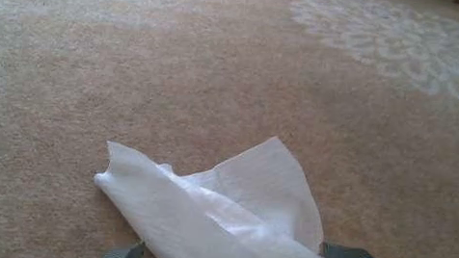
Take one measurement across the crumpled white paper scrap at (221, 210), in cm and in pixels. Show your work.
Actual size: about 13.6 cm
Edges: (121, 214), (317, 208)
Size in pixels = sqrt((317 - 121)^2 + (214 - 208)^2) = 196 px
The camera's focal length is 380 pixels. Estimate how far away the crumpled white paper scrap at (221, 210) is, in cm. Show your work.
Depth = focal length * actual size / size in pixels = 380 * 13.6 / 196 = 26.4 cm
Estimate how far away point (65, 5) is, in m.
0.495
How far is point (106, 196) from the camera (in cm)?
25.5
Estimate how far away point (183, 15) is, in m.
0.537
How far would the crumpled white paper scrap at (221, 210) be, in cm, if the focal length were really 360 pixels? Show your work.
Depth = focal length * actual size / size in pixels = 360 * 13.6 / 196 = 25.0 cm
